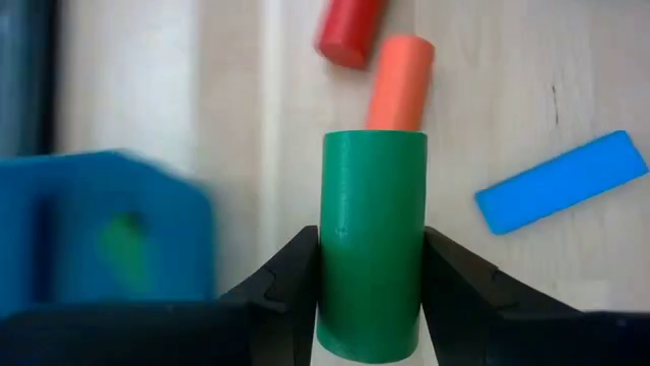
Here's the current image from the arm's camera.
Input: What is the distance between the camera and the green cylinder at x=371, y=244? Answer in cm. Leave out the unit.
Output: 8
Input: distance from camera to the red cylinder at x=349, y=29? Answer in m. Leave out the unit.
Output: 0.17
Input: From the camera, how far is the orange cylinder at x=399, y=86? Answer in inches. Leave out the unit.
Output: 7
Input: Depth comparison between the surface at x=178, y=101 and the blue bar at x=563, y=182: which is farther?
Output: surface at x=178, y=101
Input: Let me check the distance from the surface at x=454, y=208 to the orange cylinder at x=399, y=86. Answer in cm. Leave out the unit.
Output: 7
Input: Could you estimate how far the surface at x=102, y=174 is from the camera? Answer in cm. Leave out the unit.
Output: 18
